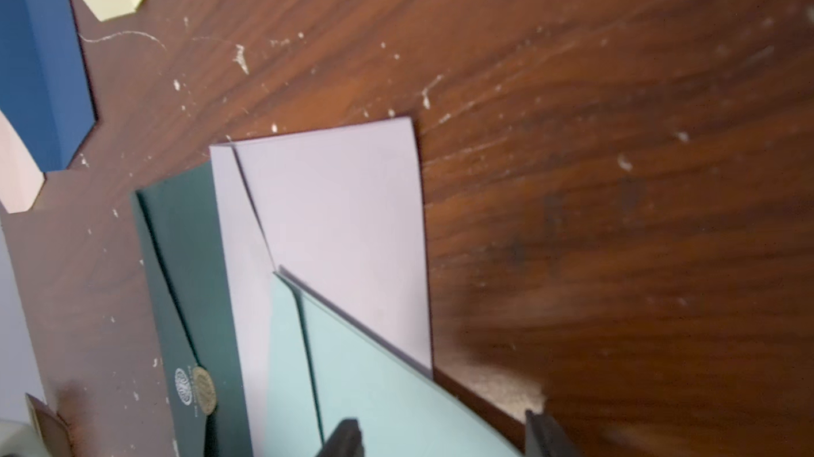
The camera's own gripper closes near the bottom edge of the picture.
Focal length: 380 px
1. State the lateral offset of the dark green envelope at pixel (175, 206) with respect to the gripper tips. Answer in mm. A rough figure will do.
Roughly 128 mm to the left for the dark green envelope at pixel (175, 206).
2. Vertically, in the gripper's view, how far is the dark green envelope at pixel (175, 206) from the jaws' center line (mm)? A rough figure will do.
Offset is 8 mm up.
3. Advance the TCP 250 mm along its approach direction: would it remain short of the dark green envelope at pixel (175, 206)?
No
